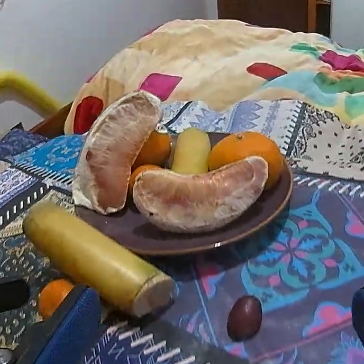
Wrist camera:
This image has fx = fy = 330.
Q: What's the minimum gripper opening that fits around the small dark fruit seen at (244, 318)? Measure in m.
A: Maybe 0.021 metres.
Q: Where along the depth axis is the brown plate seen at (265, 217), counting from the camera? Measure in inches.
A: Maybe 9.5 inches.
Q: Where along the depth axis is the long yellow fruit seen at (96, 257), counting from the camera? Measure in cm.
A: It's 18.8 centimetres away.
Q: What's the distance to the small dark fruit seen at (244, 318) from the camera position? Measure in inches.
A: I'd estimate 7.3 inches.
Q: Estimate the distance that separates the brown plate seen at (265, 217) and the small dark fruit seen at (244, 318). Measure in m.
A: Best guess: 0.082 metres.
